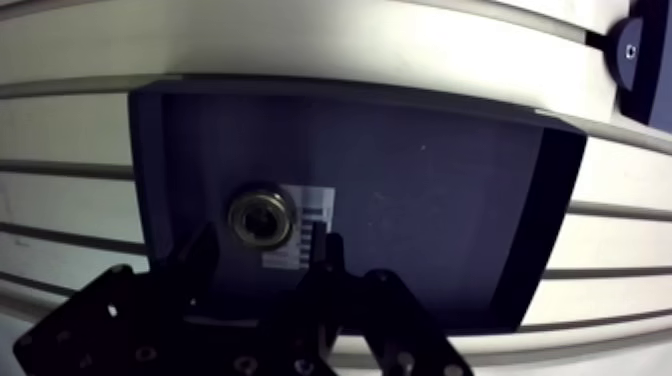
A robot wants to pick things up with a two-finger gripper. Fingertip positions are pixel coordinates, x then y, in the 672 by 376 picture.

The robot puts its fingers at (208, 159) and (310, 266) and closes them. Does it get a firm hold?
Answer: Yes

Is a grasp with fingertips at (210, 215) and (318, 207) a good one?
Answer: Yes

